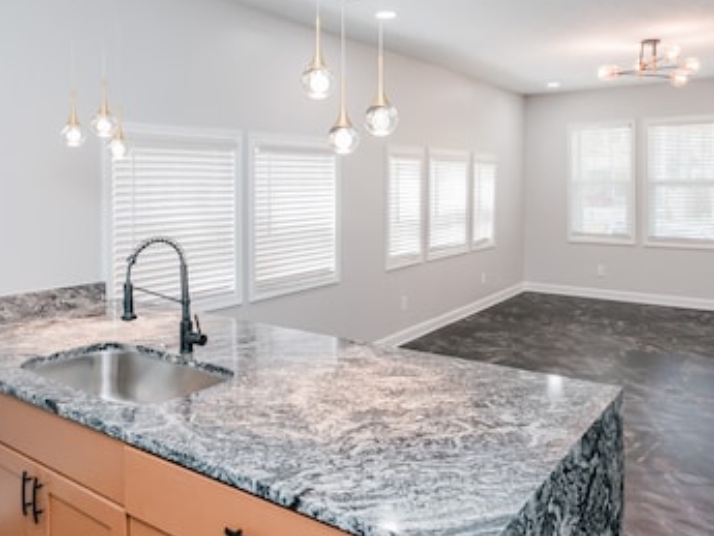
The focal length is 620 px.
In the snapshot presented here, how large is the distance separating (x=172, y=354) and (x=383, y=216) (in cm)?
333

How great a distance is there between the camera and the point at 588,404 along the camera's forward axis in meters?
1.78

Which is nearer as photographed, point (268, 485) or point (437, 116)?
point (268, 485)

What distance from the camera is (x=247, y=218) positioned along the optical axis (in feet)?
13.1

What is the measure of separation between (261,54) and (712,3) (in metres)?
2.98

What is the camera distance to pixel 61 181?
9.73 ft

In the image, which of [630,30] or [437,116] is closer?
[630,30]

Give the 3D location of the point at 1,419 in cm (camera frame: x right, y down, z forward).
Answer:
(-114, 47, 202)

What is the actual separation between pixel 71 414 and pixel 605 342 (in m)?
5.24

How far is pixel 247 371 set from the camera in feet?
6.71

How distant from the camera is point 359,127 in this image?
523 centimetres

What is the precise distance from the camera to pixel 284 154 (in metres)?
4.27

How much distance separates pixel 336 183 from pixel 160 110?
170cm

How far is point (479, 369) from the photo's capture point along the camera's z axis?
6.85 feet

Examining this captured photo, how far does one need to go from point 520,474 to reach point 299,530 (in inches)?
18.5

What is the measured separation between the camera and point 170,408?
171 cm

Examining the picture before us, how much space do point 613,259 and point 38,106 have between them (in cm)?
694

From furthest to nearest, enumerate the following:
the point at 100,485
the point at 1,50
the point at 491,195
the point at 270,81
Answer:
1. the point at 491,195
2. the point at 270,81
3. the point at 1,50
4. the point at 100,485

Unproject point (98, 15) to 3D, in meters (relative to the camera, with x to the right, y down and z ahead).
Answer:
(-1.33, -1.30, 3.02)

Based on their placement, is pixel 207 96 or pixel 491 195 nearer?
pixel 207 96

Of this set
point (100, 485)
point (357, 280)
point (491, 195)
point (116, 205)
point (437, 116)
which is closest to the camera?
point (100, 485)

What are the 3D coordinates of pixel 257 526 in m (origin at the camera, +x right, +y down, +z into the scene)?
(-0.21, 0.53, 1.34)

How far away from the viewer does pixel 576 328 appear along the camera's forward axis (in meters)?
6.45
